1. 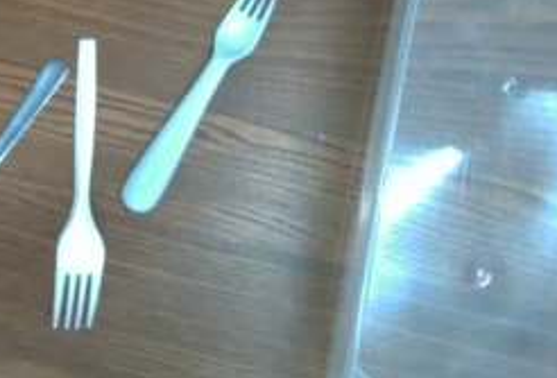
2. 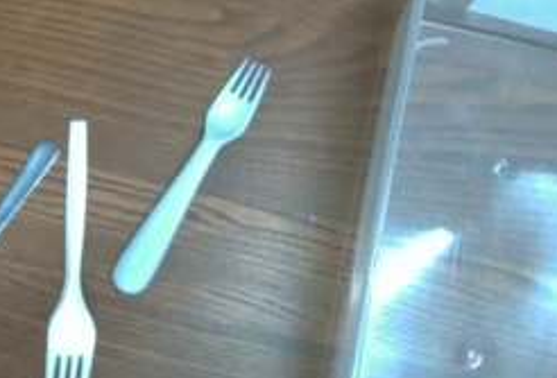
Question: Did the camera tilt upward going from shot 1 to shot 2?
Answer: Yes

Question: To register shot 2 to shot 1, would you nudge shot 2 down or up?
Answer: Up

